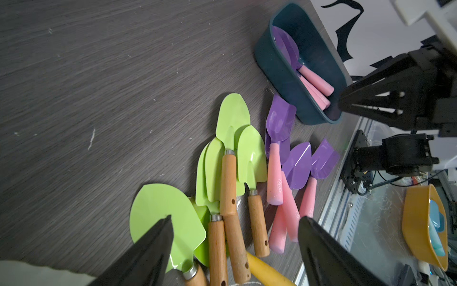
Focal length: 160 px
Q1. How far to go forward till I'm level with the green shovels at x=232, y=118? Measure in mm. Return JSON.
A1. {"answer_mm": 198}

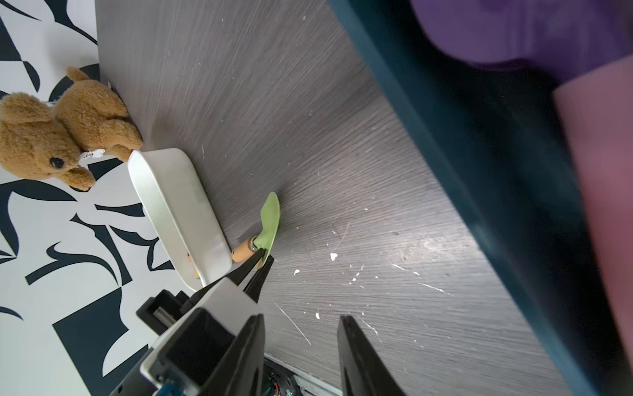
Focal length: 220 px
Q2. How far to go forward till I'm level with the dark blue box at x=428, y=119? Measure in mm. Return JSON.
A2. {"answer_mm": 20}

